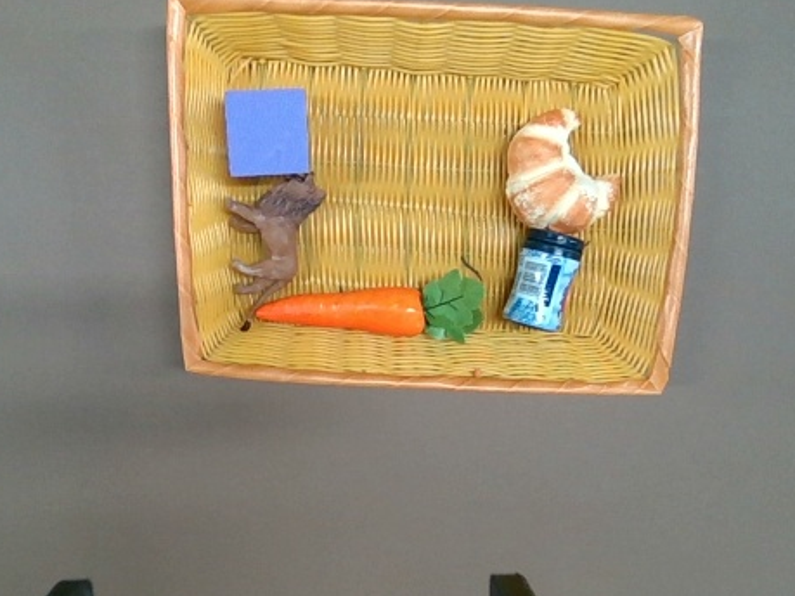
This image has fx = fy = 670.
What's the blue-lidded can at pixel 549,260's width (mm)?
42 mm

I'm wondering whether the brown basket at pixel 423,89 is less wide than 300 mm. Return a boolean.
False

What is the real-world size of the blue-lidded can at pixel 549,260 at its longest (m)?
0.078 m

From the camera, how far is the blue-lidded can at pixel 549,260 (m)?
0.535 m

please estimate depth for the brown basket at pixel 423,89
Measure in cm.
54.8 cm

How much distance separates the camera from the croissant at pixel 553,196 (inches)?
20.6 in

